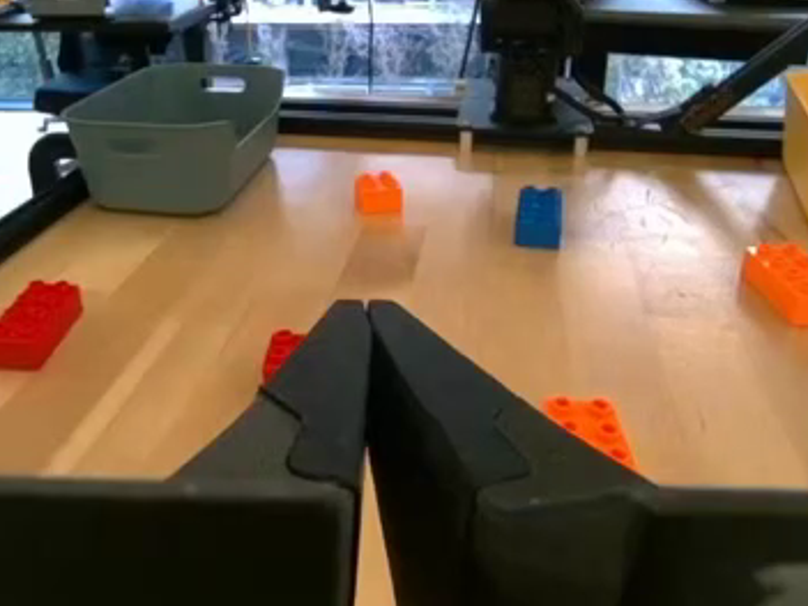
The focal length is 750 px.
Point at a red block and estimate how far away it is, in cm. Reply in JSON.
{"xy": [26, 335], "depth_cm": 40.7}
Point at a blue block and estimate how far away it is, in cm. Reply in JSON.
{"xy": [537, 217], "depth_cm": 52.6}
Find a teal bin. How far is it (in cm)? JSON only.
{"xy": [176, 130], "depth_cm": 56.6}
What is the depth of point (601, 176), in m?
0.649
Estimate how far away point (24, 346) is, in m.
0.406
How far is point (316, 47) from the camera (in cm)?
309.8
